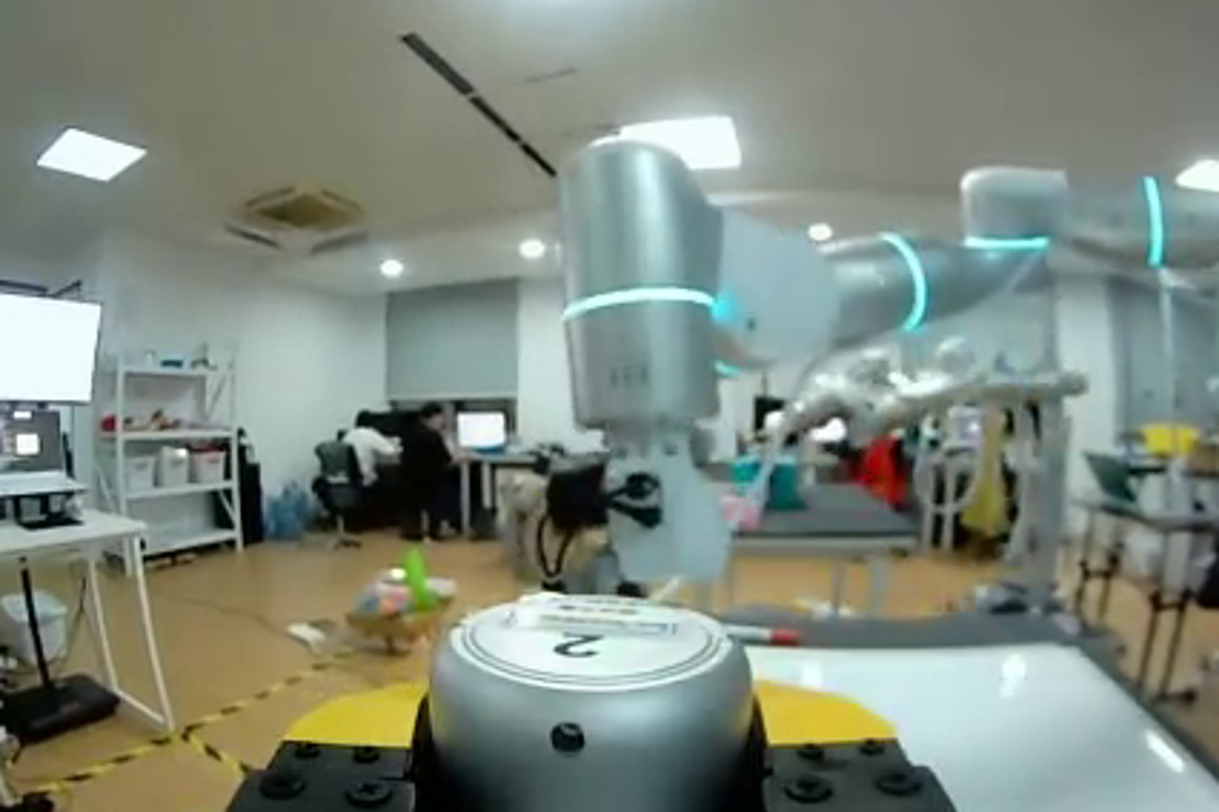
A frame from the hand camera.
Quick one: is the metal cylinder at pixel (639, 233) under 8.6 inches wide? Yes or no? Yes.
